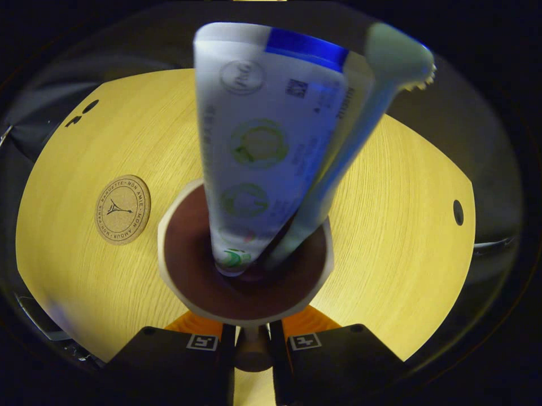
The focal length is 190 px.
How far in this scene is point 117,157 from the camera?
17.3cm

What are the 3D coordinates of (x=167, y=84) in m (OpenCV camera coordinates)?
(-0.178, -0.252, 0.222)

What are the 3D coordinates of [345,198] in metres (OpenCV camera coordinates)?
(0.083, -0.006, 0.190)

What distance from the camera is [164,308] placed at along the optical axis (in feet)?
0.437

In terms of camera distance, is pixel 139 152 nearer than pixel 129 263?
No

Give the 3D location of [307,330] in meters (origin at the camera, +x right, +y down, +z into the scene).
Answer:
(0.022, 0.075, 0.071)

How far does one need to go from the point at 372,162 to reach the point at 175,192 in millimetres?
242

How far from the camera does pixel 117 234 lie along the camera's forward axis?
14.8 centimetres

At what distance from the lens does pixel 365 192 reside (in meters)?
0.195

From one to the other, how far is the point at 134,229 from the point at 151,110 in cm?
21.0

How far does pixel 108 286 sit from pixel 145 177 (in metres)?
0.163

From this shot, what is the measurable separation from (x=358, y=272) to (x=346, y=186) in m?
0.109

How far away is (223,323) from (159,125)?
264 mm

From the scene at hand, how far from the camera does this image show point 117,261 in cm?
13.9

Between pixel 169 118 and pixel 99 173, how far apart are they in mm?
135

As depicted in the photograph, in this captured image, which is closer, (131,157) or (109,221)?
(109,221)

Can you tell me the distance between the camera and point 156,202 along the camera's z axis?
0.165 m

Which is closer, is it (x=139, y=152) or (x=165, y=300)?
(x=165, y=300)

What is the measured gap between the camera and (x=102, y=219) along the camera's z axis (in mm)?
148

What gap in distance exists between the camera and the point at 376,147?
218mm

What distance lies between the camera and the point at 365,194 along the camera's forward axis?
19.4 cm
